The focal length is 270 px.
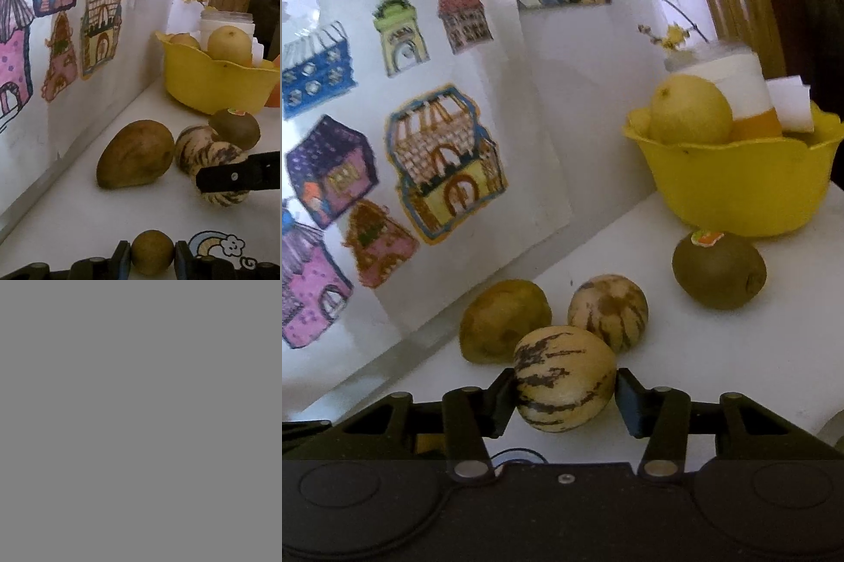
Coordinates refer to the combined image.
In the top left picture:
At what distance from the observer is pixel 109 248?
0.17 metres

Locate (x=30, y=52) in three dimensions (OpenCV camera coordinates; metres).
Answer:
(-0.060, -0.050, 0.135)

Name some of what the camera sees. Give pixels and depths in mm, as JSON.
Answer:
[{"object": "small brown fruit", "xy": [152, 252], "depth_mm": 135}, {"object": "white table", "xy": [62, 221], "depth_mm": 178}, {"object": "kiwi", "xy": [236, 127], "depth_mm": 292}, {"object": "large brown-green fruit", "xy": [136, 153], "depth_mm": 205}]

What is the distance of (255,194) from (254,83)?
0.15 meters

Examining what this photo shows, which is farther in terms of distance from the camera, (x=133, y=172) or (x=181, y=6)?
(x=181, y=6)

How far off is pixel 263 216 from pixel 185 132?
10.7cm

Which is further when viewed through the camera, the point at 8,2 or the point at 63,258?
the point at 63,258

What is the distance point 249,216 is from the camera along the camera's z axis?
21.4 centimetres

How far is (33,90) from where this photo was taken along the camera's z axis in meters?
0.15

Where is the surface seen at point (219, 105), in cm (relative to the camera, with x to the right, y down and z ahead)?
(10.7, -5.0, 35.6)

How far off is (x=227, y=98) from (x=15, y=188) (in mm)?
289

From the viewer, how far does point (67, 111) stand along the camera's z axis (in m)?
0.19

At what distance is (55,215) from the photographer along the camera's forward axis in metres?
0.18

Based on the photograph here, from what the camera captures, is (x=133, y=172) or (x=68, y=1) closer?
(x=68, y=1)

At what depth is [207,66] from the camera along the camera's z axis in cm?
32.2

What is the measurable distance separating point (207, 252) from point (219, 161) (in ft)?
0.23

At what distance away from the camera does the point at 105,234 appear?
0.17 m

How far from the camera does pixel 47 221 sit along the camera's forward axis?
0.577 ft
